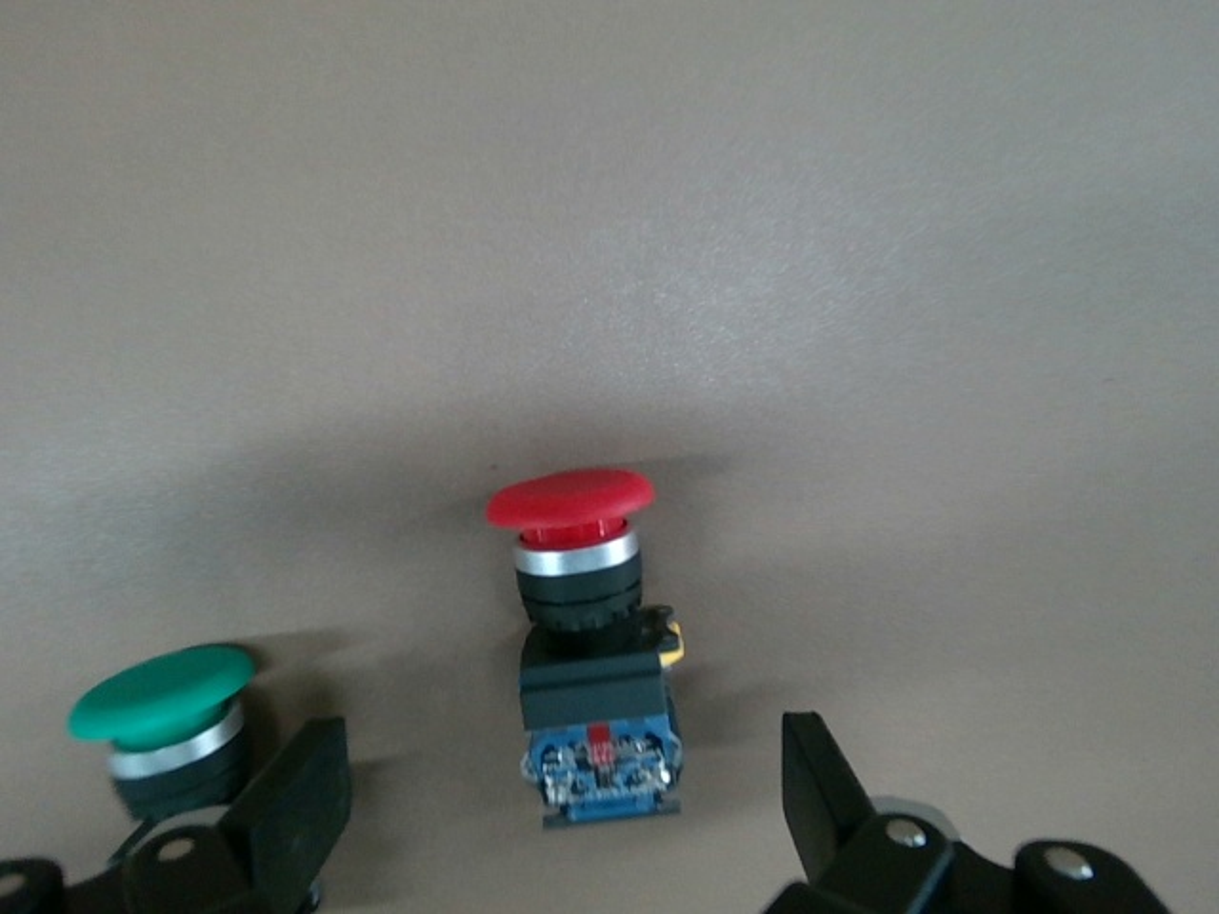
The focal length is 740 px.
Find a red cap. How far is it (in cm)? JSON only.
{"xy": [574, 509], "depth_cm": 16.6}
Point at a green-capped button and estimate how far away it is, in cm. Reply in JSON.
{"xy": [166, 699], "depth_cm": 17.2}
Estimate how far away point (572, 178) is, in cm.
18.3
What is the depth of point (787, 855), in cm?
20.3
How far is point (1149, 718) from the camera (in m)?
0.199
